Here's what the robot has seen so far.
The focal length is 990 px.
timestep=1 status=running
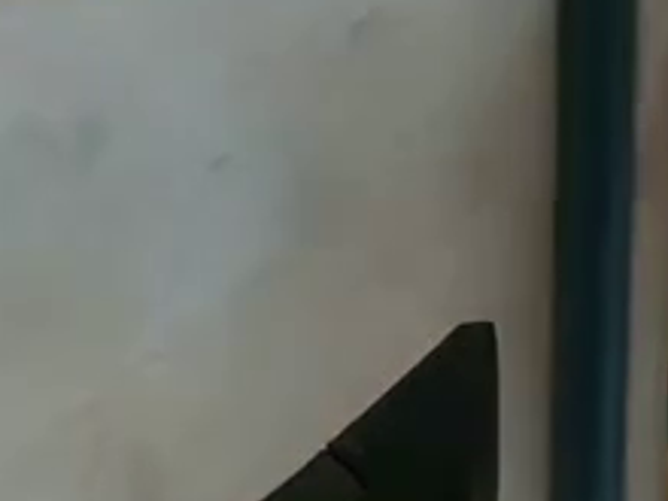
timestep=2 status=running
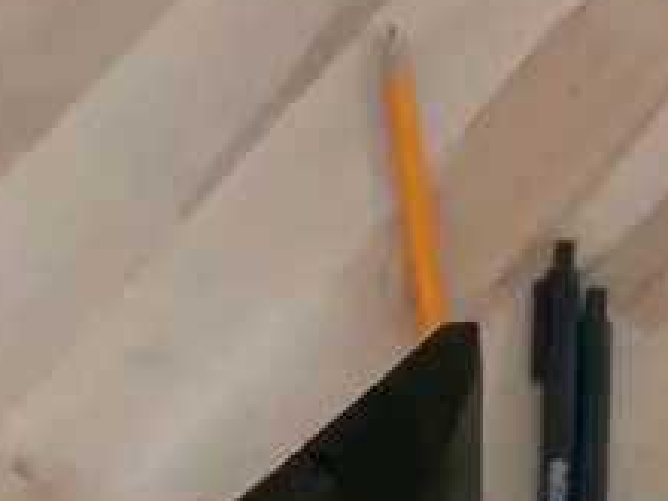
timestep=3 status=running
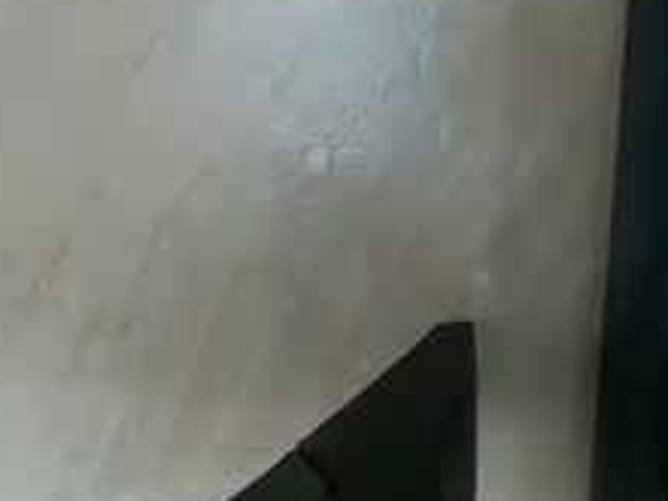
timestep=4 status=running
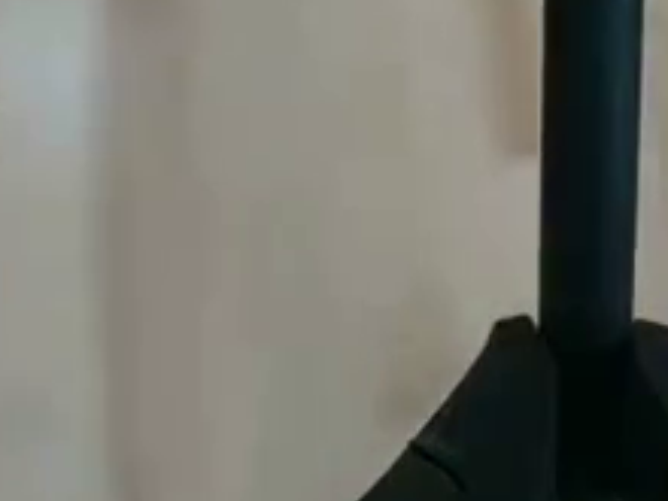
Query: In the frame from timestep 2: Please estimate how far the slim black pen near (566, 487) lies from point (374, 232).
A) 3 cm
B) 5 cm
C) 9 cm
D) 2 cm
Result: C
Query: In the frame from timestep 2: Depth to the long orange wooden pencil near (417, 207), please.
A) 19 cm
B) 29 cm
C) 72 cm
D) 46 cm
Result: B
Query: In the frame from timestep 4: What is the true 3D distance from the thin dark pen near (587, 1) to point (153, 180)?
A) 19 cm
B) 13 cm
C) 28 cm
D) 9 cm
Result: C
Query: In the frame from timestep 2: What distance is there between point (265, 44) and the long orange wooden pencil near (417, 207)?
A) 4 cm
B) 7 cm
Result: B
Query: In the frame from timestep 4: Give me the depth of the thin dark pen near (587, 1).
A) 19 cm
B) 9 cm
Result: B
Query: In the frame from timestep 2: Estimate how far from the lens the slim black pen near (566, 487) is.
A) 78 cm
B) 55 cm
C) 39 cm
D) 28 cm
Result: D
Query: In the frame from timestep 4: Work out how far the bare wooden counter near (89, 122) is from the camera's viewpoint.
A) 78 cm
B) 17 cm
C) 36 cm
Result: C
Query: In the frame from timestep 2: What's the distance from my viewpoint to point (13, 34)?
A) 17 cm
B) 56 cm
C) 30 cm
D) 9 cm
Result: C
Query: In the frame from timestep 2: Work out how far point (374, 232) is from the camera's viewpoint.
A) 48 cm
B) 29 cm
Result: B
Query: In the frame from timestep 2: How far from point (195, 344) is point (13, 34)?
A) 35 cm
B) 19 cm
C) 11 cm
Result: C
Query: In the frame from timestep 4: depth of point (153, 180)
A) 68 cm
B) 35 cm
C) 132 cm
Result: B
